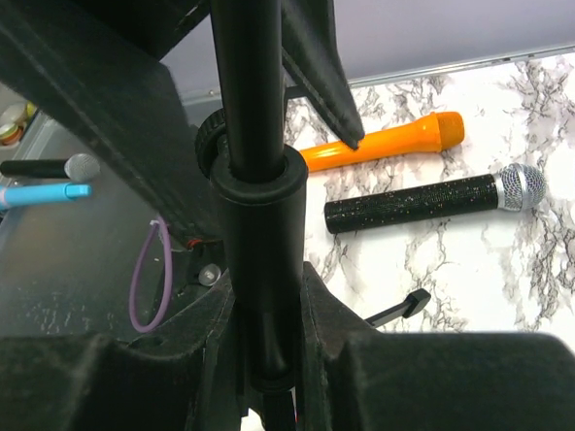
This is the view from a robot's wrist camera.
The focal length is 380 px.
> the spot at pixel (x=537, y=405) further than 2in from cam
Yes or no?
no
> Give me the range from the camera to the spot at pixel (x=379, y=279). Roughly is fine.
Estimated at 42cm.
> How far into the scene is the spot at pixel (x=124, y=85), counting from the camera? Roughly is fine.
Around 11cm.
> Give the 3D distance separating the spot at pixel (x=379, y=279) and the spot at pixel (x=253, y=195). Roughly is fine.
Roughly 37cm.
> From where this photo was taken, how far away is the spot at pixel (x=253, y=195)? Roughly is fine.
It's about 7cm away.
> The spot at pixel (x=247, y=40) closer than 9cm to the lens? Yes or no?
yes
